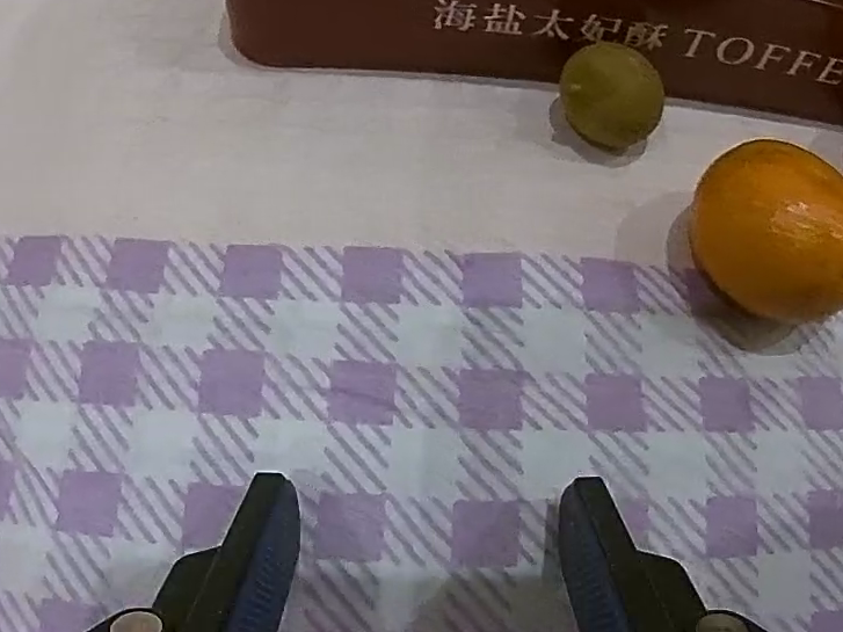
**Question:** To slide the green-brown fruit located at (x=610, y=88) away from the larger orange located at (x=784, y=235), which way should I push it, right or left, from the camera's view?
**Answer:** left

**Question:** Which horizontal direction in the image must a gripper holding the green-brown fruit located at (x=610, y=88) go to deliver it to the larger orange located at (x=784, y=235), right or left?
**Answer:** right

